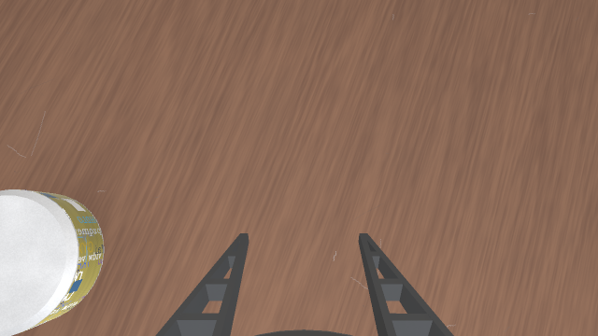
tool tip to pixel 446,285 along axis: 14 mm.
pixel 535,176 distance from fingertips: 194 mm.
forward reach from the fingertips to pixel 482,167: 69 mm.
